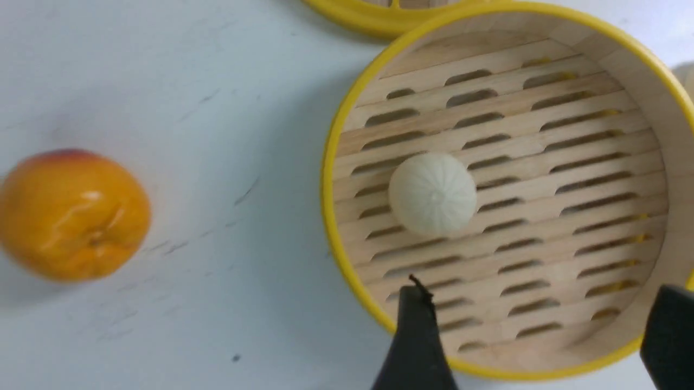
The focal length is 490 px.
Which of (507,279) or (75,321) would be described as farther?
(75,321)

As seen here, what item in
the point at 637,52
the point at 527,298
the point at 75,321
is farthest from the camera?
the point at 75,321

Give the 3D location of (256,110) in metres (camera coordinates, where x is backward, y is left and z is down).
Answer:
(-0.333, 0.063, -0.062)

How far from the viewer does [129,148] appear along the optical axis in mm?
331

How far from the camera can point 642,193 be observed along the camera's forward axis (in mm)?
307

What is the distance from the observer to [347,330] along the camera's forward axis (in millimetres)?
334

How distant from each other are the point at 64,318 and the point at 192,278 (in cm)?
8.9

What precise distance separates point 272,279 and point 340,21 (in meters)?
0.178

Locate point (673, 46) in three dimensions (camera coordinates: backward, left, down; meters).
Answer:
(-0.347, -0.229, -0.110)

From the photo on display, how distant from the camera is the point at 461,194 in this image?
0.272 meters

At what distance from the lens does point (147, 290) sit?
0.331 meters

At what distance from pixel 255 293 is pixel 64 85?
7.47 inches

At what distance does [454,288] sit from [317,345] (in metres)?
0.102

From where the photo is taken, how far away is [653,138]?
0.996 ft

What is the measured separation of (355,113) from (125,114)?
0.158 meters

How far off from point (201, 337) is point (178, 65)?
0.184m

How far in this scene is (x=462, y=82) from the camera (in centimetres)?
30.5

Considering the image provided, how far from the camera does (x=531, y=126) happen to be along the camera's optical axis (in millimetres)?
306

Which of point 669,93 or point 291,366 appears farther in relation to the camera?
point 291,366

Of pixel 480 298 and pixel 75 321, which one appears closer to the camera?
pixel 480 298

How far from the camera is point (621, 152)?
308 mm

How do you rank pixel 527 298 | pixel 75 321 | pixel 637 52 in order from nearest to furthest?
1. pixel 637 52
2. pixel 527 298
3. pixel 75 321

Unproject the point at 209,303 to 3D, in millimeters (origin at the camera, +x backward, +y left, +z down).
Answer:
(-332, 95, 69)
